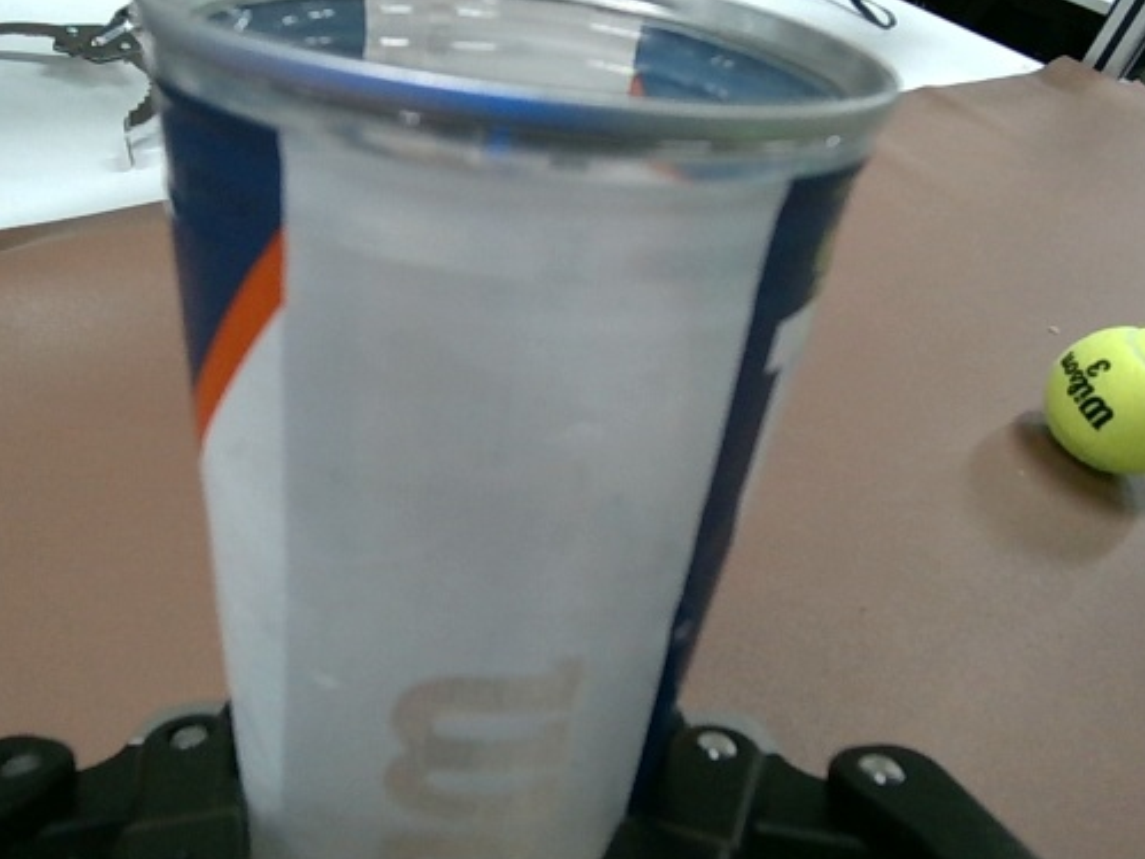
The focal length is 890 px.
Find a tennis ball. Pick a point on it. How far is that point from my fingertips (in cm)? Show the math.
Where the fingertips would meet: at (460, 700), depth ≈ 16.4 cm
Tennis ball: at (1134, 393), depth ≈ 37.4 cm
Ahead = object depth - fingertip depth = 37.4 - 16.4 = 21.0 cm
Right of the fingertips ≈ 27.2 cm
Down from the fingertips ≈ -4.9 cm
Total distance = sqrt(ahead^2 + right^2 + down^2) = sqrt(21.0^2 + 27.2^2 + (-4.9)^2) = 34.7 cm
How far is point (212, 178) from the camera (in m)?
0.073
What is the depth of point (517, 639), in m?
0.089
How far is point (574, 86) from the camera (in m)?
0.131
